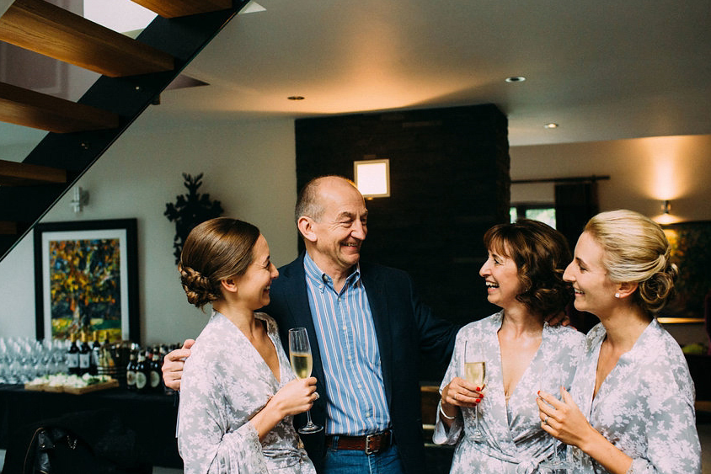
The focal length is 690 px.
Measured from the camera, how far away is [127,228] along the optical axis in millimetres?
6810

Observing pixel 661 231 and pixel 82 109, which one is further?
pixel 82 109

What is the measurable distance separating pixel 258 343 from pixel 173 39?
5.47 feet

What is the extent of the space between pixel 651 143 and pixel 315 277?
31.6 feet

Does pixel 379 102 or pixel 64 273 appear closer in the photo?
pixel 379 102

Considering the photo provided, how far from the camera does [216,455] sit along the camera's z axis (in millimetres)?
1736

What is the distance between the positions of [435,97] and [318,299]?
3542 millimetres

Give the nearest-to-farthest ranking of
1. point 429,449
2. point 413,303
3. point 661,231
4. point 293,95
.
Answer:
point 661,231 → point 413,303 → point 429,449 → point 293,95

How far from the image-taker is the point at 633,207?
417 inches

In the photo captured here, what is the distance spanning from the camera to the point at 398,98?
5593 mm

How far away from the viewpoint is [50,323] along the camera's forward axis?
7.05 m

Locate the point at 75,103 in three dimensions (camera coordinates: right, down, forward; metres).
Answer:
(-1.06, -0.51, 2.61)

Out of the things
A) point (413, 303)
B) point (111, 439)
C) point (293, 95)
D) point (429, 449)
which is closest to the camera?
point (413, 303)

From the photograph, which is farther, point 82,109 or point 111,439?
point 111,439

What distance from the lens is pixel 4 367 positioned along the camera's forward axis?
5144 millimetres

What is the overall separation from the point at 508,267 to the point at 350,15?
1934 millimetres

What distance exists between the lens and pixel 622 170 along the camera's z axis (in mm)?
10785

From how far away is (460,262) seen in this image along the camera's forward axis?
5.94m

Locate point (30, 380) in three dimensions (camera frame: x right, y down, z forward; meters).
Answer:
(-2.39, 1.06, 5.03)

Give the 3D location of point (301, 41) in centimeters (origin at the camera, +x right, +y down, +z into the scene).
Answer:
(-31, -112, 395)

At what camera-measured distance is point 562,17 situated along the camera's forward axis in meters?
3.66

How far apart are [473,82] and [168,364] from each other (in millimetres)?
3747

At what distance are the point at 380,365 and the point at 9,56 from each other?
5.99 ft
